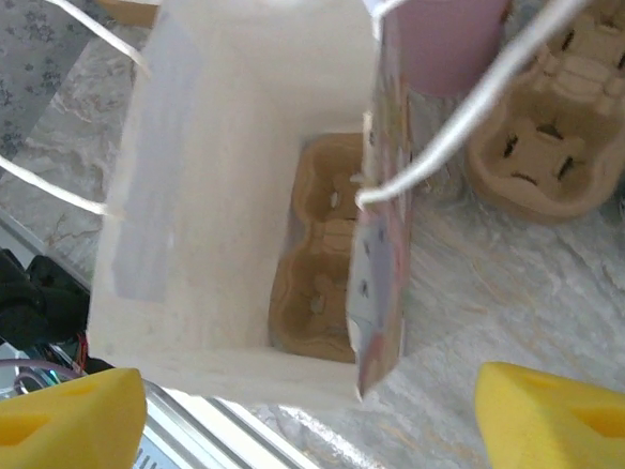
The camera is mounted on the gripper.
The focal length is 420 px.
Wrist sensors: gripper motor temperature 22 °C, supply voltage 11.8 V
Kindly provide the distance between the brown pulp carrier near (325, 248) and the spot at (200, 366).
195 mm.
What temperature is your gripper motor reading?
My gripper motor is reading 22 °C.
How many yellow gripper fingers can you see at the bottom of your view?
Two
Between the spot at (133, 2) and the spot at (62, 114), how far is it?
190 mm.
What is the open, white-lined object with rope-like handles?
A gift or shopping bag
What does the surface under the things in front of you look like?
It is a grey, marble-patterned surface.
